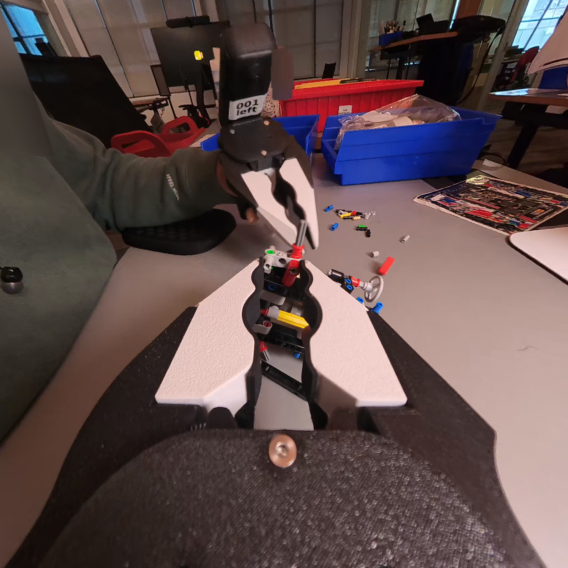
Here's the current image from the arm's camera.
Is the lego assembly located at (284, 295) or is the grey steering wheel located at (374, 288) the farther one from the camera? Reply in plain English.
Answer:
Measured from the camera, the farther of the lego assembly located at (284, 295) and the grey steering wheel located at (374, 288) is the grey steering wheel.
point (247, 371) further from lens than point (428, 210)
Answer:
no
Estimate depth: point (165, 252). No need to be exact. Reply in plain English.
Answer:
The range from the camera to point (165, 252) is 36 centimeters.
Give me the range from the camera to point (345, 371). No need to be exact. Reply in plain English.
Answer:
Seen from the camera, point (345, 371) lies at a depth of 7 centimeters.
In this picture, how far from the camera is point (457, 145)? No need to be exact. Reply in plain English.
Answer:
The camera sees point (457, 145) at a depth of 46 centimeters.
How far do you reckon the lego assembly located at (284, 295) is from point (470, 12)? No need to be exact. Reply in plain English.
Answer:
The distance from the lego assembly located at (284, 295) to point (470, 12) is 499 centimeters.
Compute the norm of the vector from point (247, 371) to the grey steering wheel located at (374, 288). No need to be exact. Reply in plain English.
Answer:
Straight-line distance, point (247, 371) to the grey steering wheel located at (374, 288): 16 centimeters.
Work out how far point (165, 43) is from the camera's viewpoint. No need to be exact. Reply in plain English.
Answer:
The z-distance from the camera to point (165, 43) is 402 centimeters.
